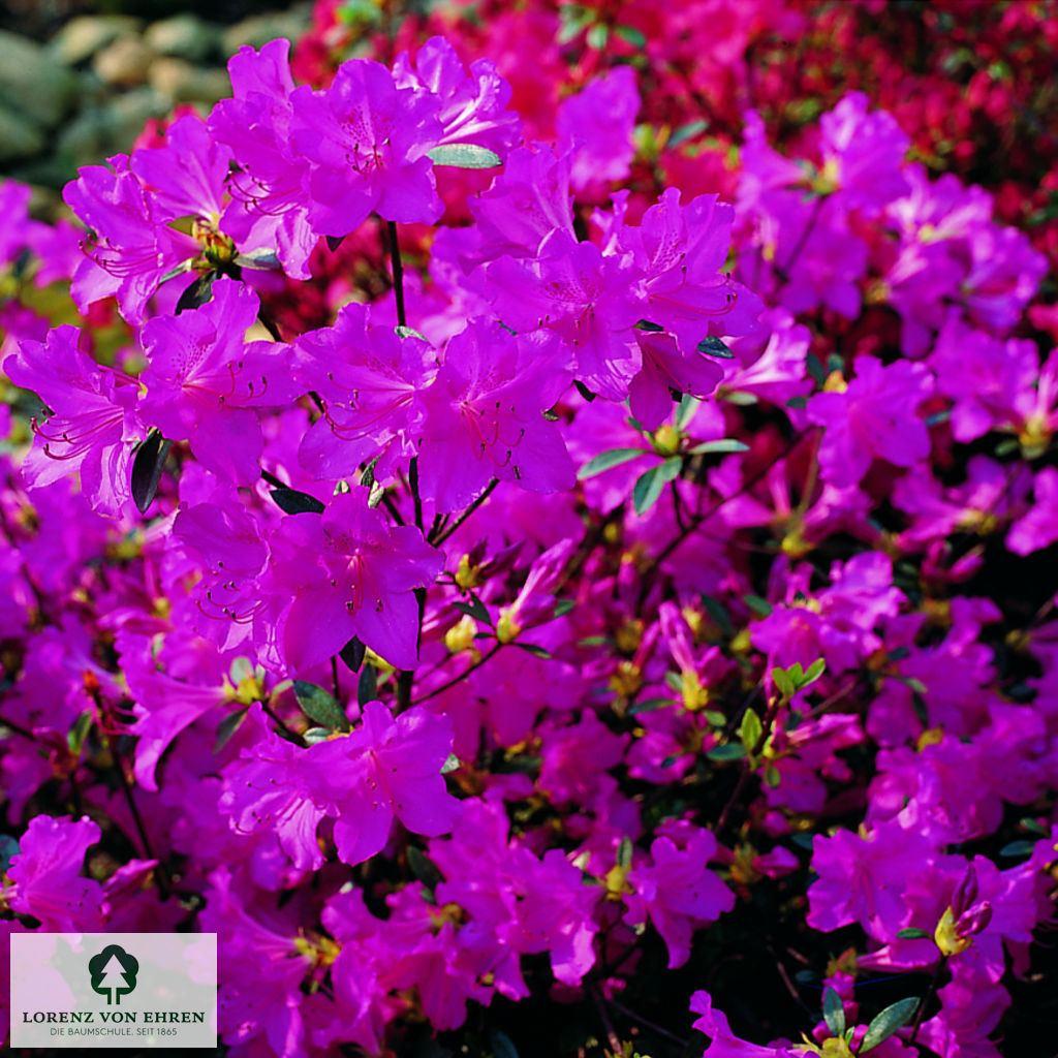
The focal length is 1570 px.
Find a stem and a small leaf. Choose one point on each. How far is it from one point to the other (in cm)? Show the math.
Stem: pixel (397, 273), depth ≈ 48.8 cm
Small leaf: pixel (148, 468), depth ≈ 47.0 cm
Offset across the image ≈ 9.5 cm
Depth offset = 48.8 − 47.0 = 1.8 cm
Straight-line distance = √(offset across the image² + depth offset²) = √(9.5² + 1.8²) = 9.7 cm
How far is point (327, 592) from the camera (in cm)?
46.4
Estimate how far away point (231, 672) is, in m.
0.57
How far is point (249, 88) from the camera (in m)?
0.47
